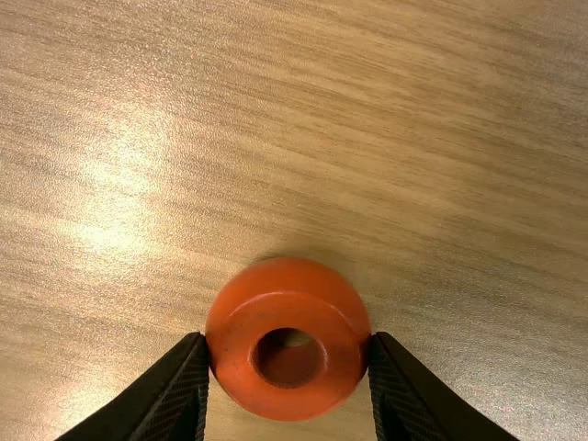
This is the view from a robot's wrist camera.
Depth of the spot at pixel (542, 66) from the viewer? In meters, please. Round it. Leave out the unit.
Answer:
0.09
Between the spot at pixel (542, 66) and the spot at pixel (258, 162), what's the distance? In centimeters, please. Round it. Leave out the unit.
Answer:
7
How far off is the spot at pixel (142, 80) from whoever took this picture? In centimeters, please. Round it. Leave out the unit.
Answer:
9
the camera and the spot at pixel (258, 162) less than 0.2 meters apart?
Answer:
yes
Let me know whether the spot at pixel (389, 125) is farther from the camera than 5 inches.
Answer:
no
